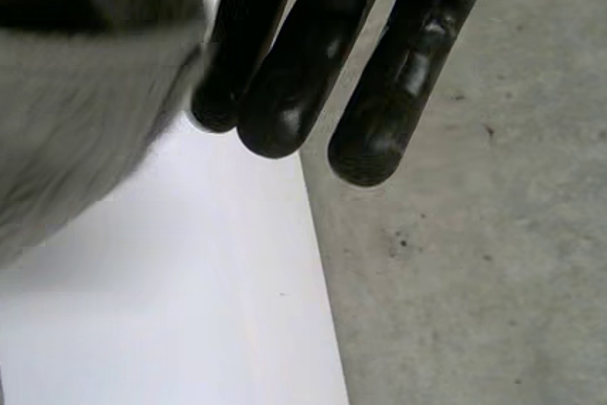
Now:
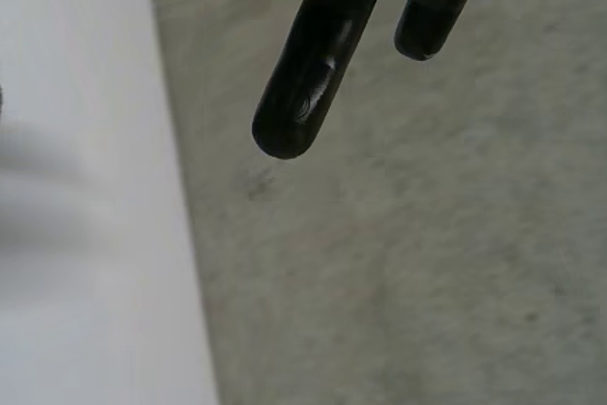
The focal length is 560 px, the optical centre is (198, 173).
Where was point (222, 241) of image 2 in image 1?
[361, 299]
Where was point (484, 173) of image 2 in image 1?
out of view
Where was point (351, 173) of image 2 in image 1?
[504, 232]
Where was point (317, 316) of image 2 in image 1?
[469, 384]
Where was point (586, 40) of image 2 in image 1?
out of view
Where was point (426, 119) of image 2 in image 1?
[592, 176]
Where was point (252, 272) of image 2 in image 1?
[395, 333]
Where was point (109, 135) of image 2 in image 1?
[250, 201]
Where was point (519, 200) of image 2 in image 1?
out of view
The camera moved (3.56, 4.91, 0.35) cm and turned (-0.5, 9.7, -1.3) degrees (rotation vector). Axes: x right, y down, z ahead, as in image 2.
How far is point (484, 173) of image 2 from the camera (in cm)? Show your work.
Same point in image 1: out of view, so can't triangulate
Depth ~ 44.0 cm
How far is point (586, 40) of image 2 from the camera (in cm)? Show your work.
Same point in image 1: out of view, so can't triangulate
Depth ~ 42.4 cm
